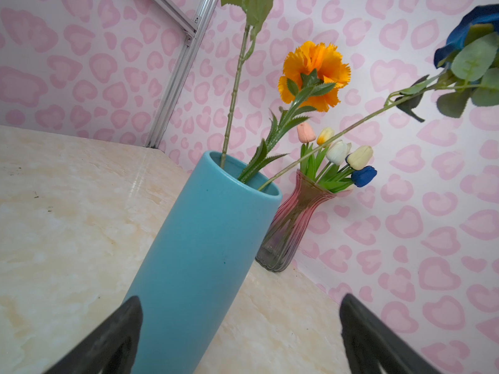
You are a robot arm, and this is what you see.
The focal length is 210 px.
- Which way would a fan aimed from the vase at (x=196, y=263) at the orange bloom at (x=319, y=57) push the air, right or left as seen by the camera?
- Right.
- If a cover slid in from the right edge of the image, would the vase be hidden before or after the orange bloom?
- After.
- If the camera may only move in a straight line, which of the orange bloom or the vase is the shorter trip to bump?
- The vase.
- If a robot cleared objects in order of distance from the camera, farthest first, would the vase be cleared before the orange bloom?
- No.
